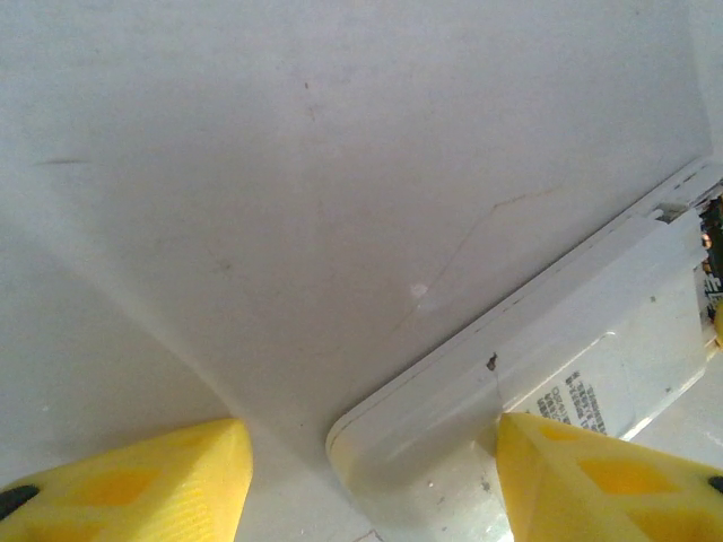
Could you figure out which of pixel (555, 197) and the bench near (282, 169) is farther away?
The more distant is pixel (555, 197).
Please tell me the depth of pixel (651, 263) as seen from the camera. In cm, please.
I'd estimate 9.8 cm.
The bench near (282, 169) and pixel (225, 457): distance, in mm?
It comes to 53 mm.
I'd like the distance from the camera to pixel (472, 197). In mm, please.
Maybe 94 mm.
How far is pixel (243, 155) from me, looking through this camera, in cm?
7.5 cm, roughly.
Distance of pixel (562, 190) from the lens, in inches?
Estimated at 4.0 in.
